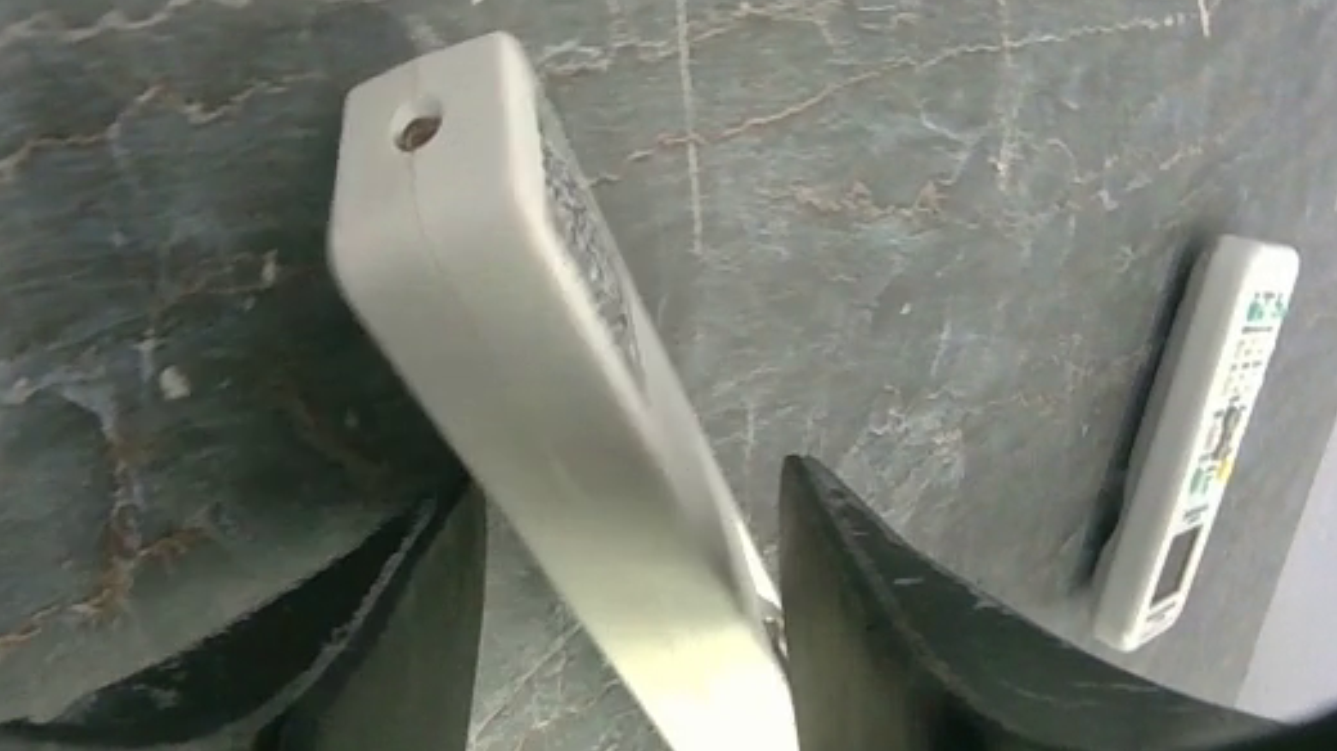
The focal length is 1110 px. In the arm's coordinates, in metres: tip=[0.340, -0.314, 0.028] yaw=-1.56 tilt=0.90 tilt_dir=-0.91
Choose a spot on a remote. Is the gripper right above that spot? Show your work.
Remote: pixel (554, 407)
Where the gripper would land: (630, 486)
Gap right in the image ≈ -0.024 m
Gap up in the image ≈ 0.024 m
Image right, in the arm's axes = (cos(yaw), sin(yaw)) = (cos(-1.56), sin(-1.56)) = (0.011, -1.000)
Image up, in the arm's axes = (-sin(yaw), cos(yaw)) = (1.000, 0.011)
Move = gap right · image right + gap up · image up = -0.024 · (0.011, -1.000) + 0.024 · (1.000, 0.011) = (0.024, 0.024) m
Goal = tip + move = (0.340, -0.314) + (0.024, 0.024) = (0.364, -0.290) m
Distance to move = √(0.024² + 0.024²) = 0.034 m
Lined up (within 0.02 m)? 0.034 ≥ 0.02, so no
